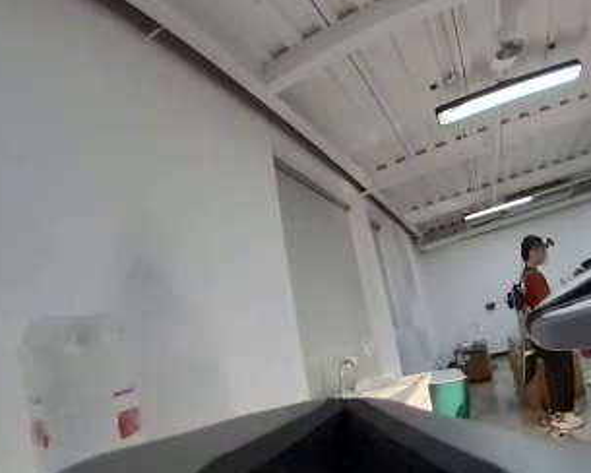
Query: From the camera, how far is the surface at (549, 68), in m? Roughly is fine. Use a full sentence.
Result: The surface at (549, 68) lies at roughly 1.2 m from the camera.
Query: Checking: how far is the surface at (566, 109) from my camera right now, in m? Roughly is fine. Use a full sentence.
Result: The surface at (566, 109) lies at roughly 1.9 m from the camera.
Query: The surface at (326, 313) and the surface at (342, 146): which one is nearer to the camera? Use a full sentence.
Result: Between the surface at (326, 313) and the surface at (342, 146), the one more in the foreground is the surface at (326, 313).
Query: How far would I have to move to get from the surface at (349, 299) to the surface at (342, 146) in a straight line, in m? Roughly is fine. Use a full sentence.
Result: The vector from the surface at (349, 299) to the surface at (342, 146) has a length of 1.3 m.
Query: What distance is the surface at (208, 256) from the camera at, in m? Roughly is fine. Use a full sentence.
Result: The distance between the lens and the surface at (208, 256) is 1.2 m.
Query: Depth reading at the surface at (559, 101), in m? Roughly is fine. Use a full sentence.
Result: The camera sees the surface at (559, 101) at a depth of 1.8 m.
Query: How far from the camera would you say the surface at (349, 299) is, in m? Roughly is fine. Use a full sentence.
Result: The estimated depth of the surface at (349, 299) from the camera is 2.3 m.
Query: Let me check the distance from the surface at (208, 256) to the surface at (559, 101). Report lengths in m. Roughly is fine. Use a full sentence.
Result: The distance separating the surface at (208, 256) and the surface at (559, 101) is roughly 3.0 m.
